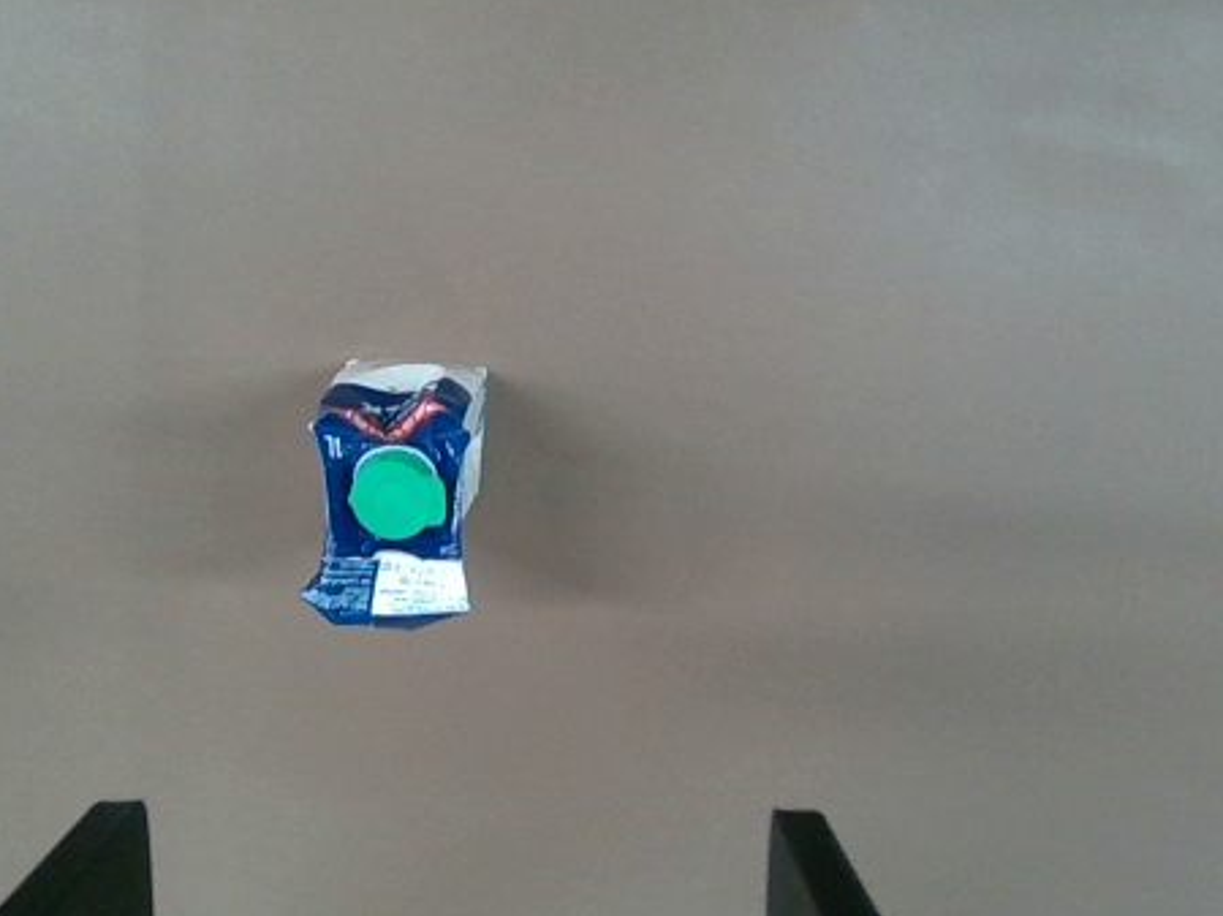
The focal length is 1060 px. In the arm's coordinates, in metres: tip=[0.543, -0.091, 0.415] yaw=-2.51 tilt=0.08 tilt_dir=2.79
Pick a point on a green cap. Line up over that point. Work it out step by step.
Green cap: pixel (398, 501)
Going straight down, the gripper lands at: (477, 428)
Offset right in the picture ≈ -0.028 m
Offset up in the picture ≈ 0.003 m
Picture right, in the arm's axes = (cos(yaw), sin(yaw)) = (cos(-2.51), sin(-2.51)) = (-0.807, -0.590)
Picture up, in the arm's axes = (-sin(yaw), cos(yaw)) = (0.590, -0.807)
Move = offset right * picture right + offset up * picture up = -0.028 * (-0.807, -0.590) + 0.003 * (0.590, -0.807) = (0.024, 0.014) m
Target = tip + move = (0.543, -0.091) + (0.024, 0.014) = (0.567, -0.077) m
Length of the move = sqrt(0.024^2 + 0.014^2) = 0.028 m
Already lined up (within 0.02 m)? 0.028 >= 0.02, so no
